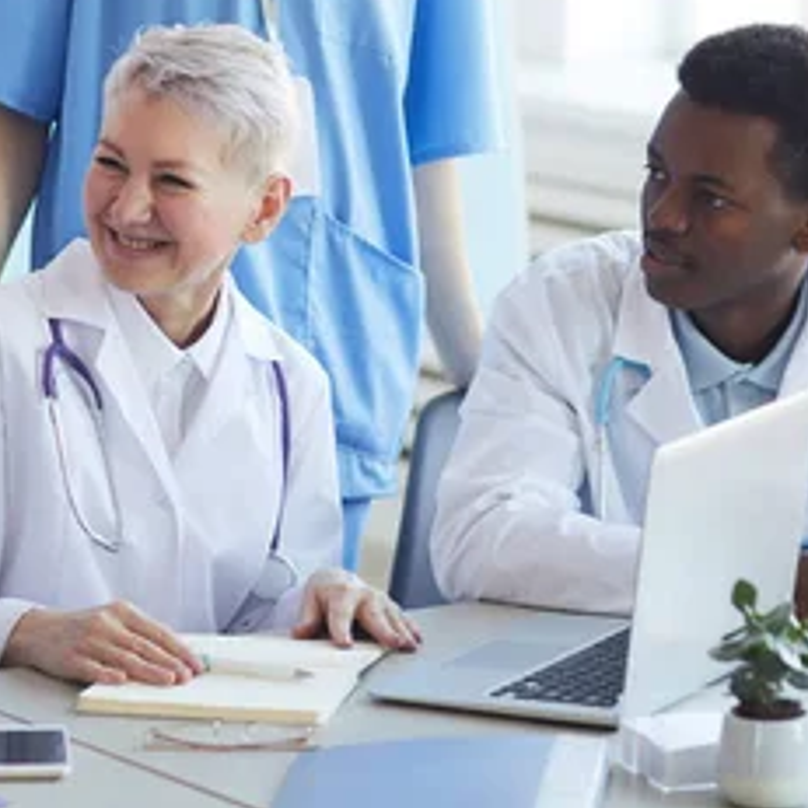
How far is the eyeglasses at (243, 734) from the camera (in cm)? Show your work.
Edges: (147, 736), (316, 736)
Physical size across the line of sight ≈ 11.9 cm
Size in pixels = 316 - 147 = 169 px
Focal length ≈ 4440 px
Distance = focal length · physical size / size in pixels = 4440 · 11.9 / 169 = 312.6 cm
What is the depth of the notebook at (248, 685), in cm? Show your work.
Edges: (84, 689), (345, 700)
Physical size across the line of sight ≈ 18.7 cm
Size in pixels = √((345 - 84)² + (700 - 689)²) = 261 px
Distance = focal length · physical size / size in pixels = 4440 · 18.7 / 261 = 318.1 cm
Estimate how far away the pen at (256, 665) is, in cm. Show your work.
Edges: (202, 663), (312, 676)
Physical size across the line of sight ≈ 8.0 cm
Size in pixels = √((312 - 202)² + (676 - 663)²) = 111 px
Distance = focal length · physical size / size in pixels = 4440 · 8.0 / 111 = 320.0 cm
